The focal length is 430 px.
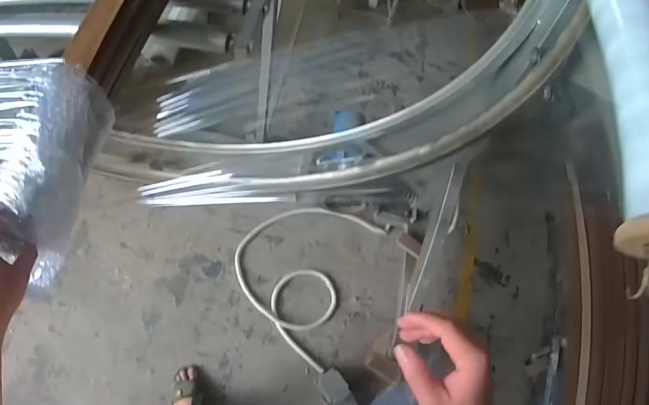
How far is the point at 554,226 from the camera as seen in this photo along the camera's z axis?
1789 mm

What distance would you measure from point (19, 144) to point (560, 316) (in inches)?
76.32

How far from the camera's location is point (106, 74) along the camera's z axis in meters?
0.546

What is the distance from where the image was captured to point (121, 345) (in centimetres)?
130.8

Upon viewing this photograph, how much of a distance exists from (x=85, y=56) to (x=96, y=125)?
10.5cm

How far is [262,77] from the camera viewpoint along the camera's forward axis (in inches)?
45.66

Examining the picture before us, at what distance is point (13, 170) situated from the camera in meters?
0.424

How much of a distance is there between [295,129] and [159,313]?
93.5cm

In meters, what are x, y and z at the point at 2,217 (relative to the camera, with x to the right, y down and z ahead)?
(-0.385, 0.008, 0.406)

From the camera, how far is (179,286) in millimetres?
1437

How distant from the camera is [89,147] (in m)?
0.517

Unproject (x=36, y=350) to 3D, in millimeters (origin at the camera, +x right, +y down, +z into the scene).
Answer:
(-1047, 542, 1226)

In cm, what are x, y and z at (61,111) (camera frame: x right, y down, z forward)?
(-32.8, -12.9, 46.2)

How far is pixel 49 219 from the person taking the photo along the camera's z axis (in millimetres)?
450

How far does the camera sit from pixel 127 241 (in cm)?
145.7
